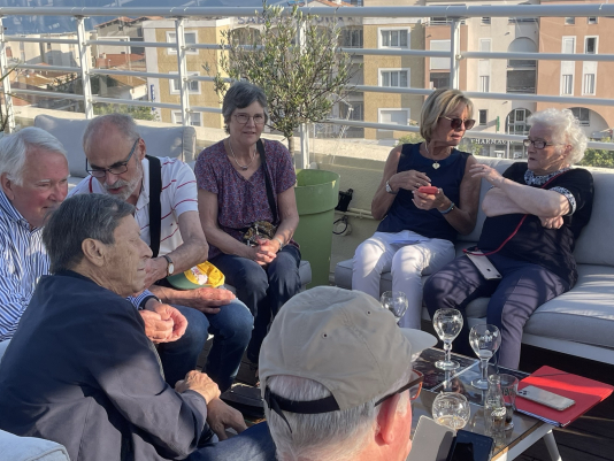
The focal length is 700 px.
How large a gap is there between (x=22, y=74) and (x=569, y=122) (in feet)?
21.2

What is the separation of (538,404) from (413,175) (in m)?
1.60

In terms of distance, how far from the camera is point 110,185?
272 centimetres

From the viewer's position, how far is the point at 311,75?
168 inches

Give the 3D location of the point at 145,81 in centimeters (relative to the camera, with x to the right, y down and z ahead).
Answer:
(-198, -183, 863)

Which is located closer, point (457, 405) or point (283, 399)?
point (283, 399)

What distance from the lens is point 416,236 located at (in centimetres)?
352

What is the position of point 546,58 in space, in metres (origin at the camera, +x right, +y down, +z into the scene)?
(1.38, -1.00, 4.00)

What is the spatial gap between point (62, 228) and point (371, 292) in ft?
6.26

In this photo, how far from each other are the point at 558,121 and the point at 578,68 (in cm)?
4110

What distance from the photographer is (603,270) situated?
3204 millimetres

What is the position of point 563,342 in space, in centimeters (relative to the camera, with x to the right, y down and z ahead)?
(104, 45, 283)

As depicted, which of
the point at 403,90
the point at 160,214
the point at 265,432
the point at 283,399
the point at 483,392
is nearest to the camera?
the point at 283,399

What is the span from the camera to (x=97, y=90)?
22.6ft

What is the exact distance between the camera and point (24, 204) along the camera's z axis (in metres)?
2.19

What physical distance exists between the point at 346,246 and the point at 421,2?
4505 cm

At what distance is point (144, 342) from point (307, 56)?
2987 millimetres

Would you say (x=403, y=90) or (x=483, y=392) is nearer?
(x=483, y=392)

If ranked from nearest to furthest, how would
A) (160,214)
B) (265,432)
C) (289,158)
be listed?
(265,432)
(160,214)
(289,158)

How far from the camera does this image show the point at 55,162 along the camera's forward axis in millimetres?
2231

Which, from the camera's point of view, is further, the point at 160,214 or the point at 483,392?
the point at 160,214

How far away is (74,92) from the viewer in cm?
788

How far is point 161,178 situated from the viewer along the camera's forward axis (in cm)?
288
